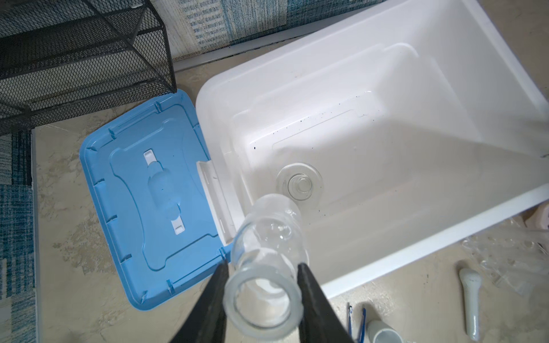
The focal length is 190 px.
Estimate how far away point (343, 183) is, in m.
0.35
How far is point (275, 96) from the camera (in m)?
0.27
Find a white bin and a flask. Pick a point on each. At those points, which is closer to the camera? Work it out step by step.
White bin: at (297, 89), depth ≈ 28.1 cm
Flask: at (300, 182), depth ≈ 36.1 cm
Comparison: 28.1 < 36.1
Closer to the camera: white bin
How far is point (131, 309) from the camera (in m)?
0.34
